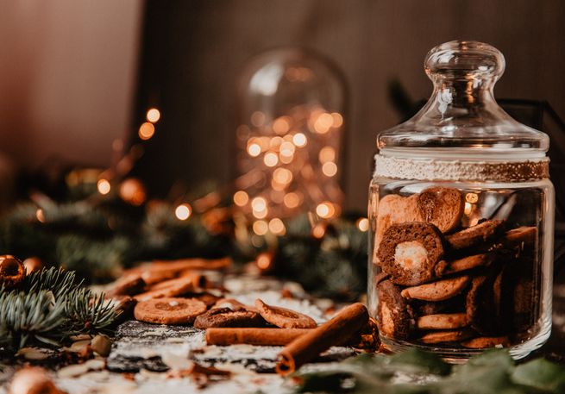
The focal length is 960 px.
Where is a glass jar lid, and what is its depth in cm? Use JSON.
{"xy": [463, 111], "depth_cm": 59.0}
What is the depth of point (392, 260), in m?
0.58
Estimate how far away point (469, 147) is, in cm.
57.6
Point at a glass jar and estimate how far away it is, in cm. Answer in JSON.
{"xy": [461, 217], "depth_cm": 57.6}
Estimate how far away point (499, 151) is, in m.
0.57
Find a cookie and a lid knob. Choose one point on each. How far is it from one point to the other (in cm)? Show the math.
Cookie: pixel (169, 310), depth ≈ 64.3 cm
Lid knob: pixel (464, 61), depth ≈ 58.5 cm
Gap in the image plane ≈ 24.5 cm
Depth gap = 64.3 - 58.5 = 5.8 cm
Distance = sqrt(gap in the image plane^2 + depth gap^2) = sqrt(24.5^2 + 5.8^2) = 25.2 cm
